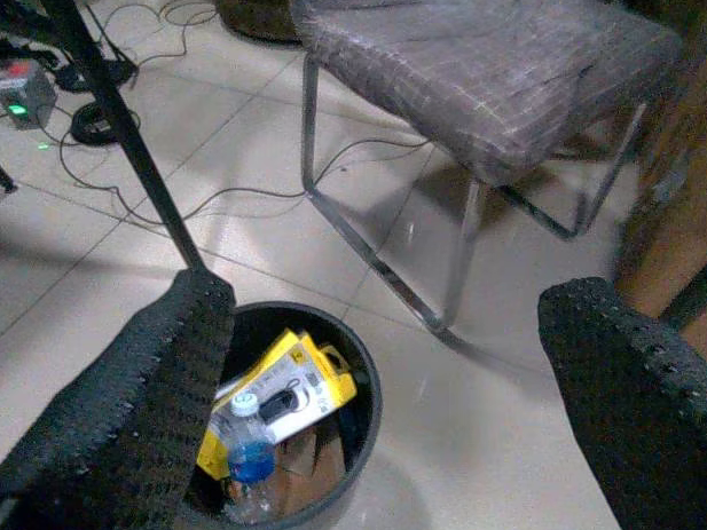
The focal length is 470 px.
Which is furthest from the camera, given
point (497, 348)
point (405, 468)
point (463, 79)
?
point (497, 348)

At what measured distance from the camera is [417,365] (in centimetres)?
81.5

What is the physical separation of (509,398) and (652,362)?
0.77 metres

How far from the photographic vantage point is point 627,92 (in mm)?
612

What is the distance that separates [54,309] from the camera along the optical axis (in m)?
0.90

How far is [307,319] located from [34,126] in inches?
46.09

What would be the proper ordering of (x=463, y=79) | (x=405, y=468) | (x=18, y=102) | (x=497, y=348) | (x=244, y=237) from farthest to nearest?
(x=18, y=102), (x=244, y=237), (x=497, y=348), (x=405, y=468), (x=463, y=79)

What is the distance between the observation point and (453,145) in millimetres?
556

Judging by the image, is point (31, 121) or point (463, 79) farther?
point (31, 121)

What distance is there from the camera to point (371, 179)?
111.4cm

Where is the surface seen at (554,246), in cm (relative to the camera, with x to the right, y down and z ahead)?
(42.6, -3.9, 97.3)

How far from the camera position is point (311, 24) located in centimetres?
72.3

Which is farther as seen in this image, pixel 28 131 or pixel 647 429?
pixel 28 131

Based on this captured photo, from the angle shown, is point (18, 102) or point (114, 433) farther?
point (18, 102)

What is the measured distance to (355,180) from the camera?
1112 mm

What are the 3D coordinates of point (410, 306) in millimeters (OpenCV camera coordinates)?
(110, 79, 882)

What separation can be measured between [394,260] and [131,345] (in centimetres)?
89.6

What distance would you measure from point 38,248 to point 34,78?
0.60m

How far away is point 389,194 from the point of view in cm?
108.0

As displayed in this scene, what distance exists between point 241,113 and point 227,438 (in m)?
0.97

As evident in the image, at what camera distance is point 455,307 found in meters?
0.78

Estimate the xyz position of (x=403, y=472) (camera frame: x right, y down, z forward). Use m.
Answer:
(0.077, 0.316, 0.708)

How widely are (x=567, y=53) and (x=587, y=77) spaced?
0.06m
